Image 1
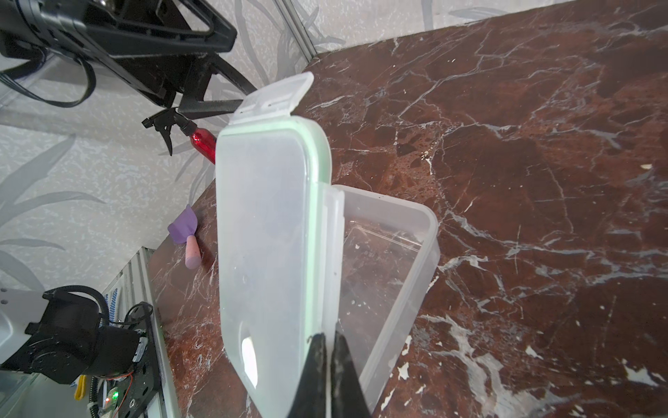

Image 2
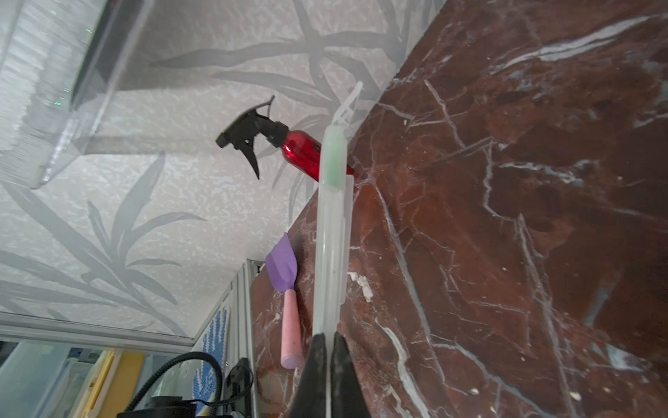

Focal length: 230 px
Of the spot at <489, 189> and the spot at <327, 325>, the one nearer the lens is the spot at <327, 325>.
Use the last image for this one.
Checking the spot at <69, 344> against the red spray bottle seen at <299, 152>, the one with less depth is the red spray bottle seen at <299, 152>.
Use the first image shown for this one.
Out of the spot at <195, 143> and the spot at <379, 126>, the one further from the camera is the spot at <195, 143>.
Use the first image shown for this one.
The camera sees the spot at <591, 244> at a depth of 18.5 centimeters.
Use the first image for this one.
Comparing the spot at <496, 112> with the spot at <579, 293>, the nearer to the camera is the spot at <579, 293>.
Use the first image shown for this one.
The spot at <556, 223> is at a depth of 20.3 centimeters.
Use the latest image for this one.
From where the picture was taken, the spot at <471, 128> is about 24.8 centimeters away.
